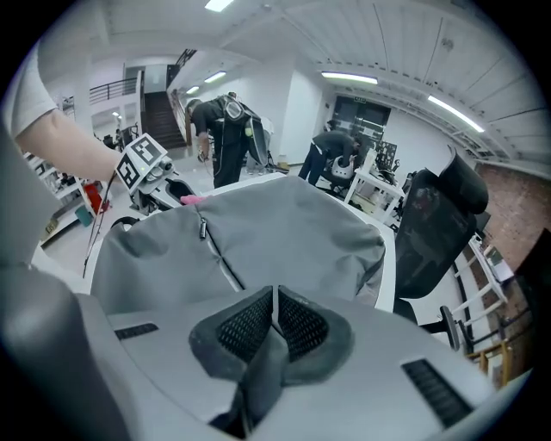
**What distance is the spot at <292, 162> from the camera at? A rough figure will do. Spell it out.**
three hundred forty-two centimetres

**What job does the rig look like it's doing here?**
handling a grey zippered fabric item

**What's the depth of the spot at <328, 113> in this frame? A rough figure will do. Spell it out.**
three hundred twenty-nine centimetres

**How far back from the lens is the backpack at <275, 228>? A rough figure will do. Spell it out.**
twenty-two centimetres

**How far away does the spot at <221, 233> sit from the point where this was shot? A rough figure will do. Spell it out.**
nineteen centimetres

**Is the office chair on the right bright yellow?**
No, the office chair on the right is black.

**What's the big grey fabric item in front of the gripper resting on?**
a white table

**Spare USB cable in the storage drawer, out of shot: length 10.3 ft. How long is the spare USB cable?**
The spare USB cable is 10.3 ft long.

